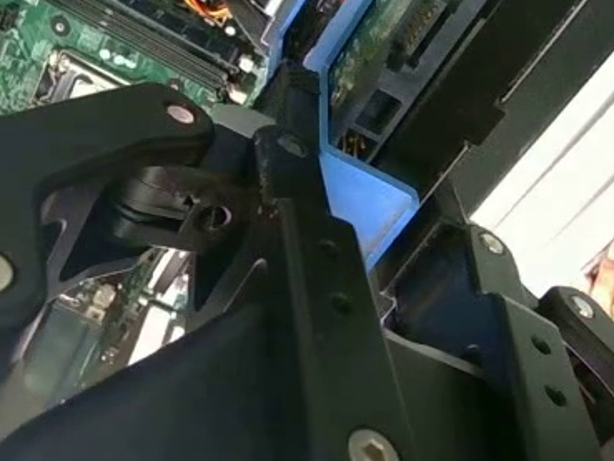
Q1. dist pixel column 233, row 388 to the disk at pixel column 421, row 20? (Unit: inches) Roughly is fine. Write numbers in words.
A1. Three inches

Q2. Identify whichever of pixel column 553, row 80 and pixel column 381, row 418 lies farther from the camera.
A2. Pixel column 553, row 80

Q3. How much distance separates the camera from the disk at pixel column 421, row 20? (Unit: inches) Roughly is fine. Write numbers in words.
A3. Five inches

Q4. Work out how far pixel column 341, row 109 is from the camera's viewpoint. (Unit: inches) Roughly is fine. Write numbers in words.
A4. Five inches

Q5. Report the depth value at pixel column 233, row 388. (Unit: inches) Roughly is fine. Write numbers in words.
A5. Three inches

